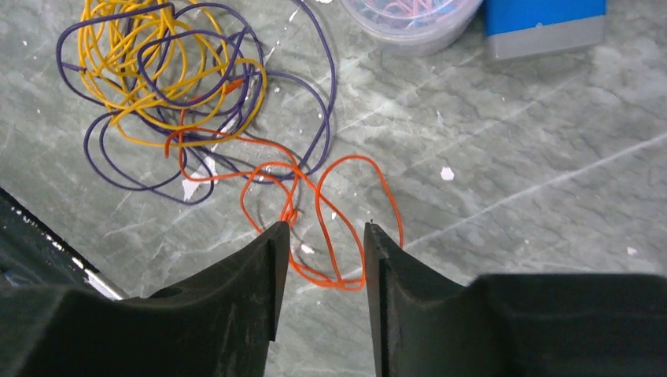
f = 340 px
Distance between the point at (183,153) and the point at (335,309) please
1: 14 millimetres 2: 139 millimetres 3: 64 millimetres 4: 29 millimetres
2
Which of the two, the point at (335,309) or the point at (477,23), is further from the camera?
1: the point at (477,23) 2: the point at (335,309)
2
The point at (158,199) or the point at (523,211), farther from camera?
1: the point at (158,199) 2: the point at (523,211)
1
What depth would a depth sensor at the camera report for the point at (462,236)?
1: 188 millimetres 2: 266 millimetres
1
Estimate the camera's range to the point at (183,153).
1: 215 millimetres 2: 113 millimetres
1
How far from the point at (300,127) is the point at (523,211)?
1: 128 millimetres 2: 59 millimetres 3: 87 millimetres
1
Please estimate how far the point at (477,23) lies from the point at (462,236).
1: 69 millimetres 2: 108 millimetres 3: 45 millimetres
2
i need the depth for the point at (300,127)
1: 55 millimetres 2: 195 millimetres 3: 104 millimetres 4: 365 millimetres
2
